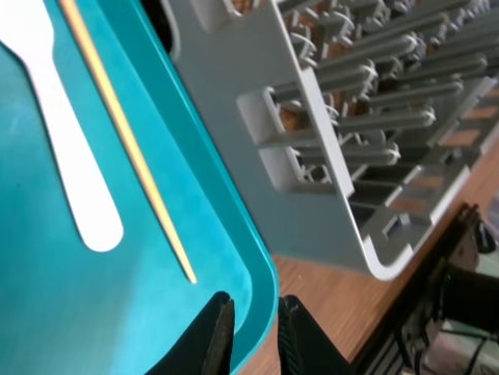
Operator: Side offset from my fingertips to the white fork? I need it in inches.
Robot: 4.4in to the left
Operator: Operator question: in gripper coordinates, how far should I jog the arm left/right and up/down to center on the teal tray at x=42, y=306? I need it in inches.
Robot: 4.5in to the left, then 2.5in down
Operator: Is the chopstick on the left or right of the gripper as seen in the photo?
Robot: left
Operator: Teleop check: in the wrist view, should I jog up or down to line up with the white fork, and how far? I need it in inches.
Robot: 2.9in up
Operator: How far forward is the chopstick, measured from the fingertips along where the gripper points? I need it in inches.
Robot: 4.5in
